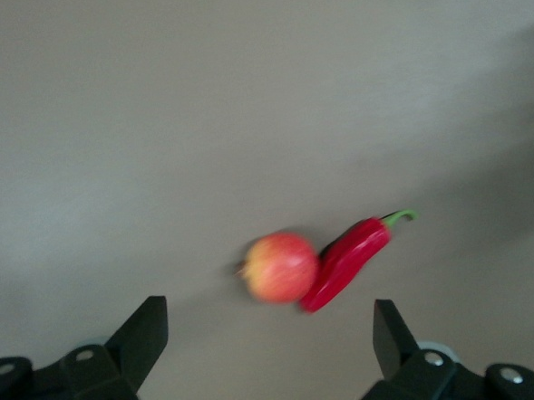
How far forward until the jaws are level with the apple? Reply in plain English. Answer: Looking down the gripper's axis, the fingertips are behind the apple by 18.7 centimeters.
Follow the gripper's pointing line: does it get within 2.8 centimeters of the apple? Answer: No.
